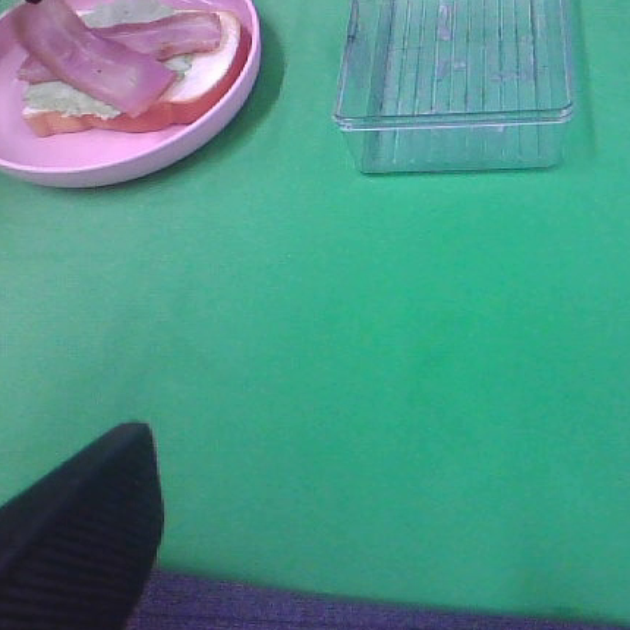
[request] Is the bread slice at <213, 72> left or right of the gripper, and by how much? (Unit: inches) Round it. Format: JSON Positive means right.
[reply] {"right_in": -5}
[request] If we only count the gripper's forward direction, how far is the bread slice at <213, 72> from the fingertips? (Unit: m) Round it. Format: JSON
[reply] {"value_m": 0.39}
